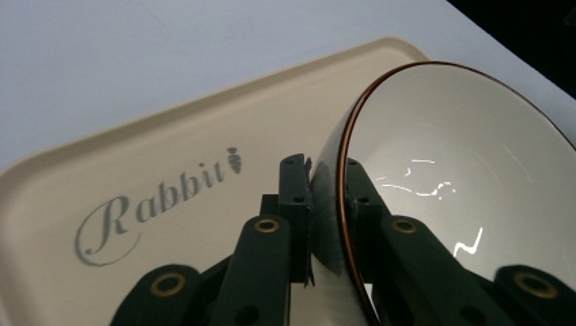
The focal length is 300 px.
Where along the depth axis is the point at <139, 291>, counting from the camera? Approximately 0.054 meters
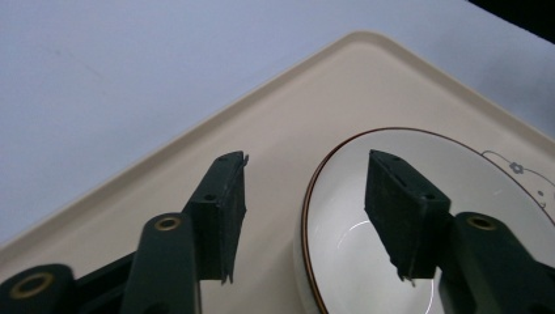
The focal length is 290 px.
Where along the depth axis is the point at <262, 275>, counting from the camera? Approximately 0.154 meters
